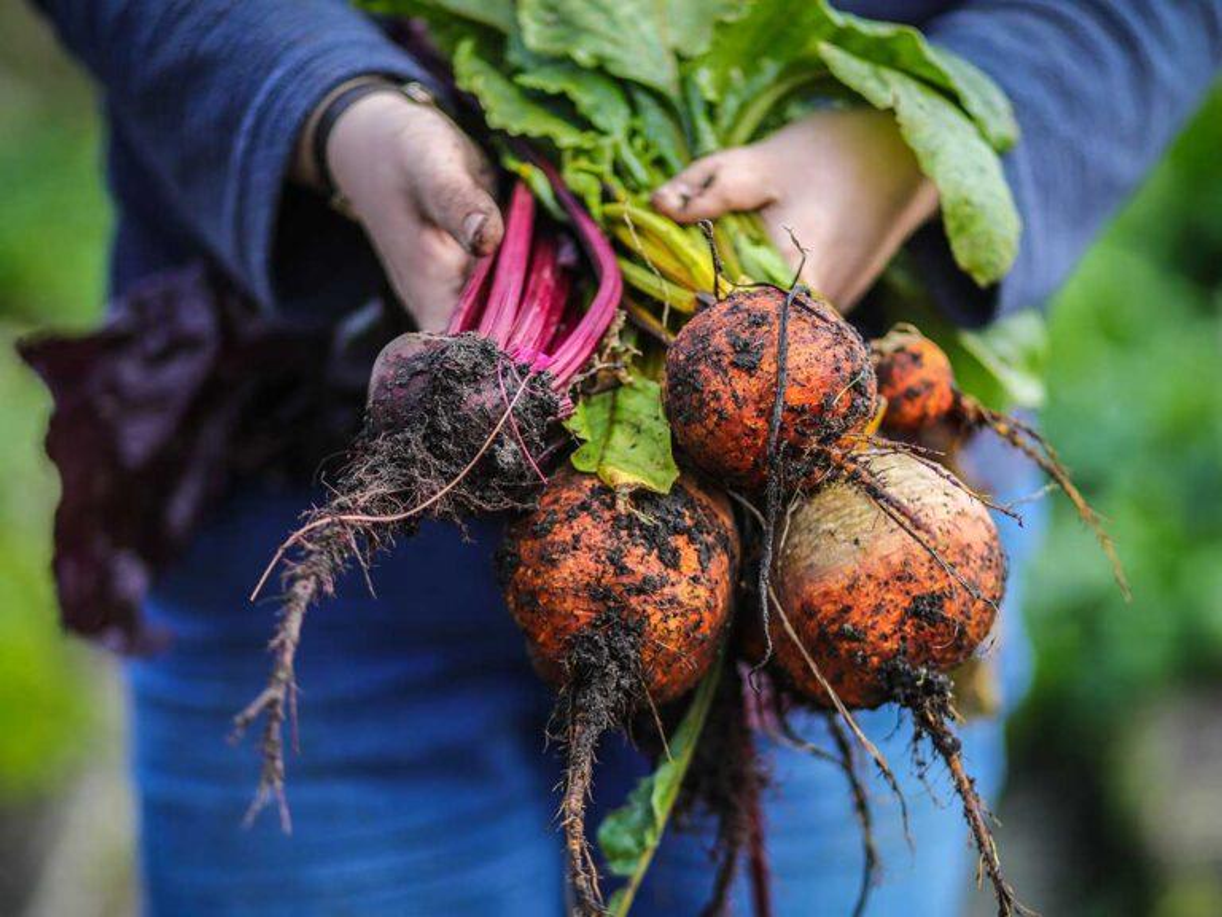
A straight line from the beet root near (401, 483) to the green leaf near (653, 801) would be 6 in long.
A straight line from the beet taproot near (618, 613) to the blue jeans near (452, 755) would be 11 in long.
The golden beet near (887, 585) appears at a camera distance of 24 in.
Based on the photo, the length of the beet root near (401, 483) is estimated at 7 in.
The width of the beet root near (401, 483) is 2 in.
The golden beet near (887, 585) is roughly 3 in across.
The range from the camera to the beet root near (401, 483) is 23 in.
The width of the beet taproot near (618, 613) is 3 in.
